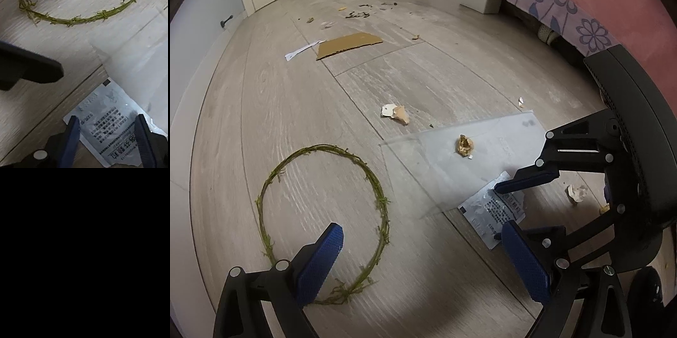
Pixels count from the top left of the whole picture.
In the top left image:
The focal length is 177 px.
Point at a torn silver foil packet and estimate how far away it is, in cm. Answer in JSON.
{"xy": [108, 124], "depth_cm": 12.2}
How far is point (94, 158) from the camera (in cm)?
11.5
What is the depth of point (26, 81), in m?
0.140
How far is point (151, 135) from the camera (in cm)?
9.1
